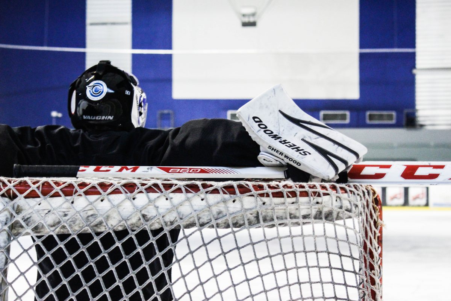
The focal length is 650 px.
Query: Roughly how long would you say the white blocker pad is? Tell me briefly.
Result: That's around 0.38 meters.
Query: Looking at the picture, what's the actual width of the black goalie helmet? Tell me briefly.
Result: I'd estimate 0.26 meters.
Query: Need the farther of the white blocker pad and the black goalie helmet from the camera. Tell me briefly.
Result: The black goalie helmet is the farther one.
